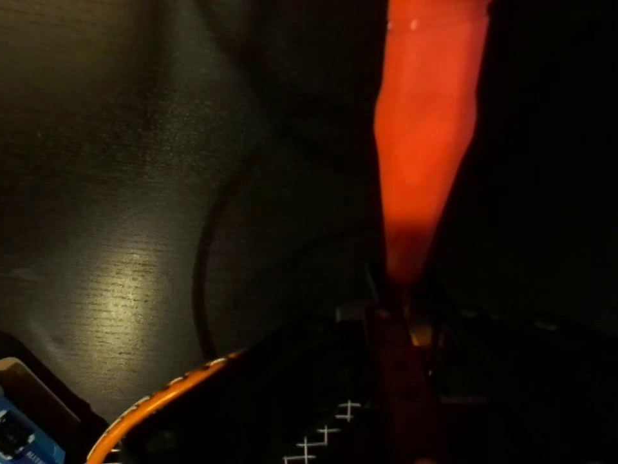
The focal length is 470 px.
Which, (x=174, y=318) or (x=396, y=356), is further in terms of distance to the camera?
(x=174, y=318)

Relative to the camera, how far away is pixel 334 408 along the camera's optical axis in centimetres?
12.3

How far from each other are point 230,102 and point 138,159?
0.185ft

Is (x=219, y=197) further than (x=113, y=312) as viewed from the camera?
No

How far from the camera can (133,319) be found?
0.951 ft

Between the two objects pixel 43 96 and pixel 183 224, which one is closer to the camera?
pixel 43 96

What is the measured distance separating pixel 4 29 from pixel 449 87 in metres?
0.194

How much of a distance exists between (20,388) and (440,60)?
320 millimetres

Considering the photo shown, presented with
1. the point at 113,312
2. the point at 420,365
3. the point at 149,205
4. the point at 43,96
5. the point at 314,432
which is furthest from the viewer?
the point at 113,312

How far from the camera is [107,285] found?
0.277 metres

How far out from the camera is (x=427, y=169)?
13.0 centimetres

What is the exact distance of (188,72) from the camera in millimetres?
214

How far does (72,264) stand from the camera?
0.880ft

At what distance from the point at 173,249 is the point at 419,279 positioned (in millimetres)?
158

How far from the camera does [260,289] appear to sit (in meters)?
0.278

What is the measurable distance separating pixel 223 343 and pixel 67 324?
95 millimetres

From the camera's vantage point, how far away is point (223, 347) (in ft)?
0.992

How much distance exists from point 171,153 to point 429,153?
0.148 m

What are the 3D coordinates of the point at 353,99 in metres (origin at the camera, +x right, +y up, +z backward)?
(0.021, 0.062, -0.220)

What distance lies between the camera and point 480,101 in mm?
221

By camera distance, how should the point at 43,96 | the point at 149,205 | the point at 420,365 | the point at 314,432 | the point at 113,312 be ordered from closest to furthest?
the point at 420,365 < the point at 314,432 < the point at 43,96 < the point at 149,205 < the point at 113,312

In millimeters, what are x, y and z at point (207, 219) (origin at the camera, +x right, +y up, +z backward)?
(-54, 7, -254)

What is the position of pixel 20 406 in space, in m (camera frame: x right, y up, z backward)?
(-0.182, -0.111, -0.301)
